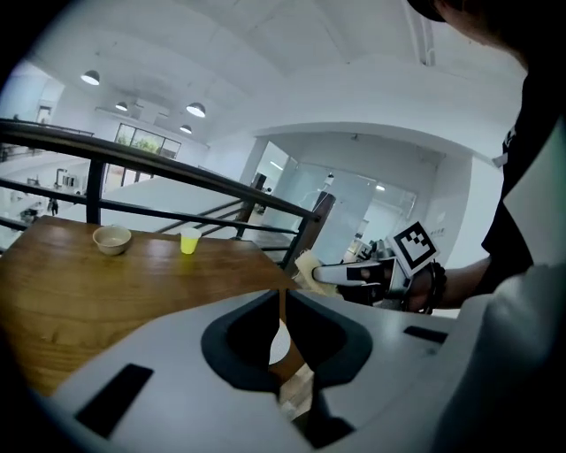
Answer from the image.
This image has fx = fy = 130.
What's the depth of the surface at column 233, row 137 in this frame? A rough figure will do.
3.61 meters.
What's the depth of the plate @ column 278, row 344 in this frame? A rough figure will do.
0.27 meters.
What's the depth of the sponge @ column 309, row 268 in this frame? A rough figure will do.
0.22 meters.
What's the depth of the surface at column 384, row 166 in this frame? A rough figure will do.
2.62 meters.
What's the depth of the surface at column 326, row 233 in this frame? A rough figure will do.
3.59 meters.
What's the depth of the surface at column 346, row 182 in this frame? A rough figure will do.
3.39 meters.
